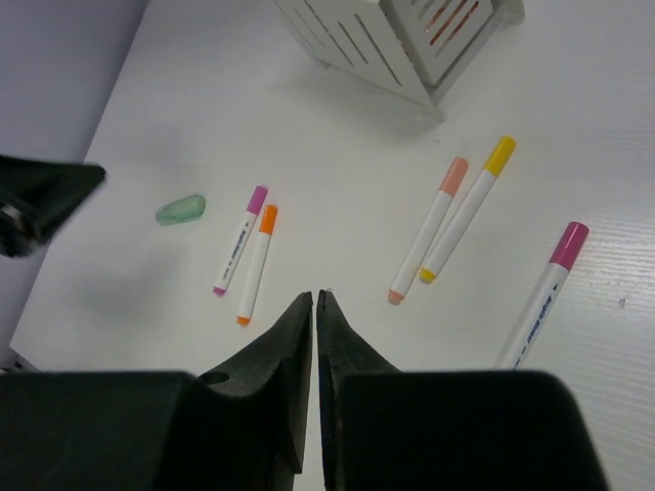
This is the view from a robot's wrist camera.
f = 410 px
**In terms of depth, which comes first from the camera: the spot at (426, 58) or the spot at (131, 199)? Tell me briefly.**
The spot at (426, 58).

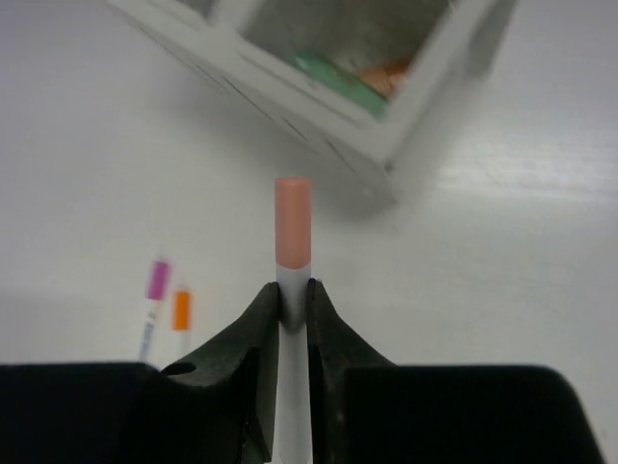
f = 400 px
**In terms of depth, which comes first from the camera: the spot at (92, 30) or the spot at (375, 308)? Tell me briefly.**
The spot at (375, 308).

